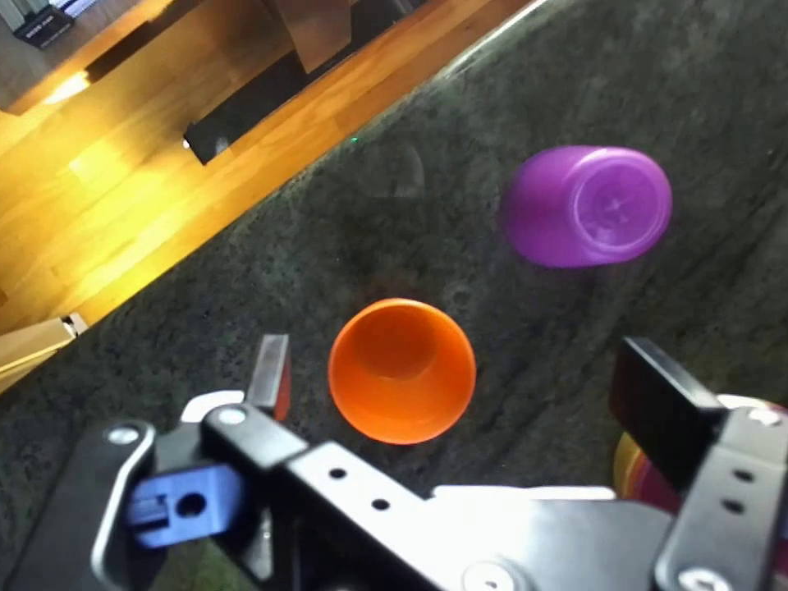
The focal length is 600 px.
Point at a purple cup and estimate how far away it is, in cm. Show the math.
Location: (586, 206)
Endpoints: (586, 145), (586, 267)
Size in pixels = 267 - 145 = 122 px
Physical size ≈ 6.2 cm
Distance = focal length × physical size / size in pixels = 600 × 6.2 / 122 = 30.5 cm
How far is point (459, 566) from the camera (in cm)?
7.2
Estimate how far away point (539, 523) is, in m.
0.091
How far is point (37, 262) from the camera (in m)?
1.385
